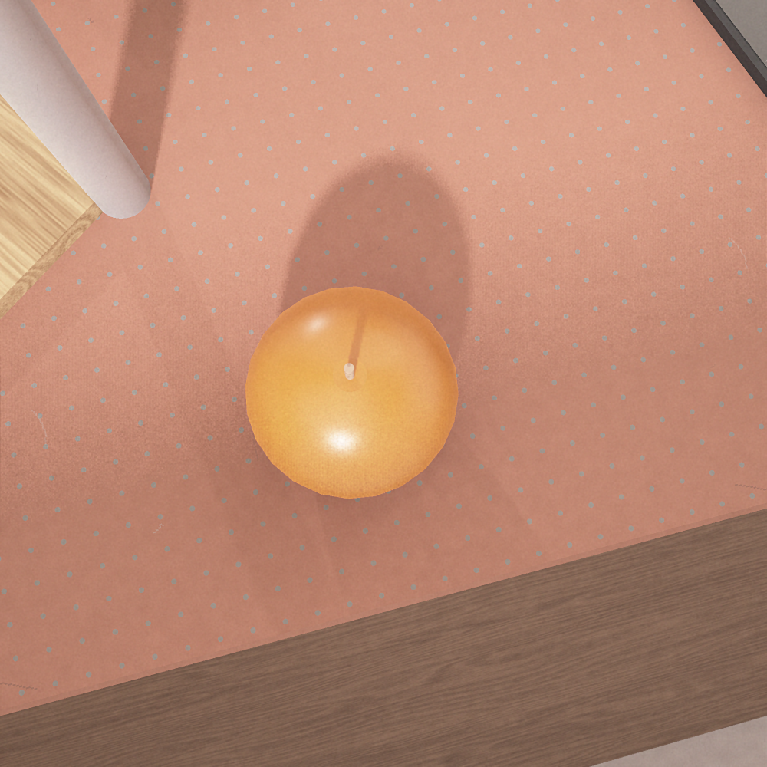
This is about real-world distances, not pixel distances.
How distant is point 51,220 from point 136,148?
1.60 inches

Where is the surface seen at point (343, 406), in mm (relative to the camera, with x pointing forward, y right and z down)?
(207, -10, 6)

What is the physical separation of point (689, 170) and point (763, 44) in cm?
5.3

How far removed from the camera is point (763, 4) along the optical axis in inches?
11.23

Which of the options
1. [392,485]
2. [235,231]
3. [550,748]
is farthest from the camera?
[550,748]

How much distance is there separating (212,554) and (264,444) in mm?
56

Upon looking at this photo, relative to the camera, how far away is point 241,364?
26.7 cm

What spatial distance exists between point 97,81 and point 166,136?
34 millimetres

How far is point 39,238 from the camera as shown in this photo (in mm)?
264

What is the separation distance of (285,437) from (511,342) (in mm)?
96

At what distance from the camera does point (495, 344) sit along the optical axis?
27.0 cm

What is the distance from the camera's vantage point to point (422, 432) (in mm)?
215

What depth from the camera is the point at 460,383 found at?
268mm

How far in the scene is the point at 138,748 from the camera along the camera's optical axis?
94.3cm

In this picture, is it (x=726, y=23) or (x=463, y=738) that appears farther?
(x=463, y=738)

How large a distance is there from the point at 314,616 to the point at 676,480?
0.129 meters

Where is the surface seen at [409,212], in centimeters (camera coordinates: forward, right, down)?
(27.8, 0.9, -6.1)

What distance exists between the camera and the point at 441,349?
22.4cm

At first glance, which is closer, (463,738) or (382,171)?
(382,171)

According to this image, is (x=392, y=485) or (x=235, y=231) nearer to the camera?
(x=392, y=485)

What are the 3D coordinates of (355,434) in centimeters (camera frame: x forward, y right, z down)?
(20.8, -0.7, 1.4)

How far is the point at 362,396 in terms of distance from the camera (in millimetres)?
207

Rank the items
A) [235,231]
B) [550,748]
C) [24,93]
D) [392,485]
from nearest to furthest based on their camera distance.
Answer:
[24,93] < [392,485] < [235,231] < [550,748]
